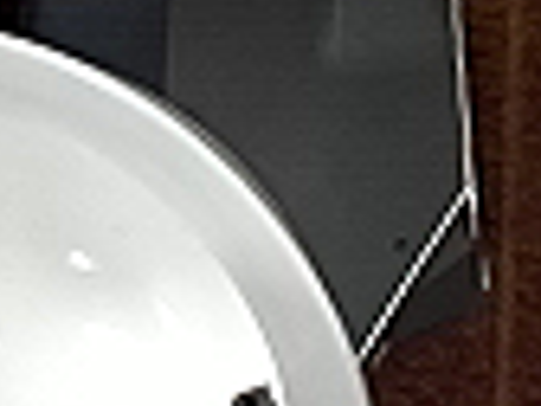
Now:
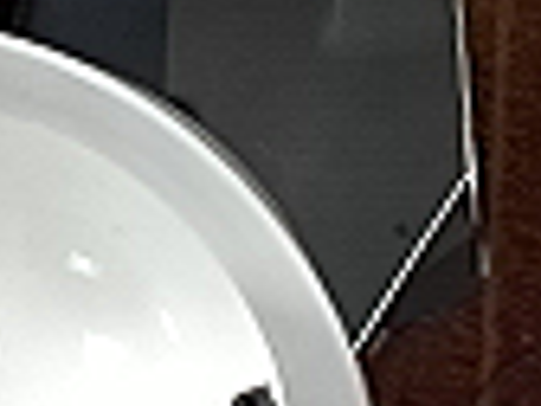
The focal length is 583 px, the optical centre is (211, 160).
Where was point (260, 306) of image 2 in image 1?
moved
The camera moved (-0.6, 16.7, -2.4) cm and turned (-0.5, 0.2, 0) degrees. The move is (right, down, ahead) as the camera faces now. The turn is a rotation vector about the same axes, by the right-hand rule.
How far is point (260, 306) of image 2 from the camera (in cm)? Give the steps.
In image 1: it moved, so can't triangulate
Estimated depth ≈ 14.1 cm
